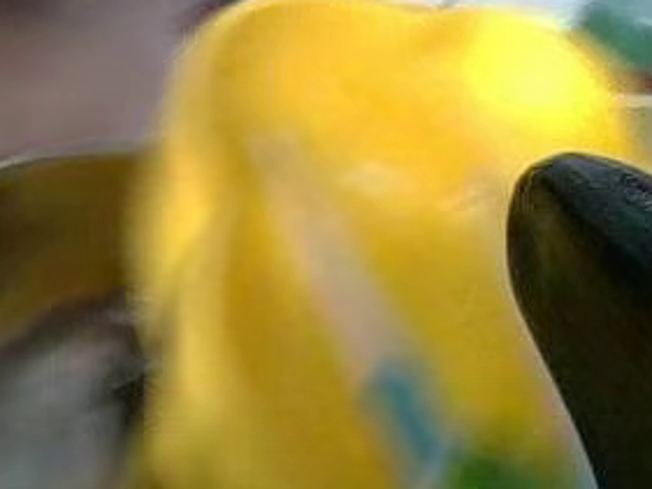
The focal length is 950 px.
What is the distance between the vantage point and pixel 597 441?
9.1 centimetres

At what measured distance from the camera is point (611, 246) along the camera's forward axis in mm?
90

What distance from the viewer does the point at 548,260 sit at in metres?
0.101

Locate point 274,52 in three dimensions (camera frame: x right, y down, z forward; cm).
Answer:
(-1.0, -3.7, 18.0)

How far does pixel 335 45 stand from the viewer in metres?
0.191

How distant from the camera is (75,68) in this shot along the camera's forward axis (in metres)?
0.332

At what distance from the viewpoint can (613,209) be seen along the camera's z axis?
93 millimetres

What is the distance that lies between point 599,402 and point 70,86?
261 millimetres

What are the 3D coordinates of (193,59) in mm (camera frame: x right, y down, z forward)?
(-23, -33, 164)

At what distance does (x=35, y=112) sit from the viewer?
29.0cm

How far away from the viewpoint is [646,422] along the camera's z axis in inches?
3.32

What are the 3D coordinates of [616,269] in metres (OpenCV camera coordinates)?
(0.025, 0.002, 0.089)

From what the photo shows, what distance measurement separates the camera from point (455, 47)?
8.04 inches
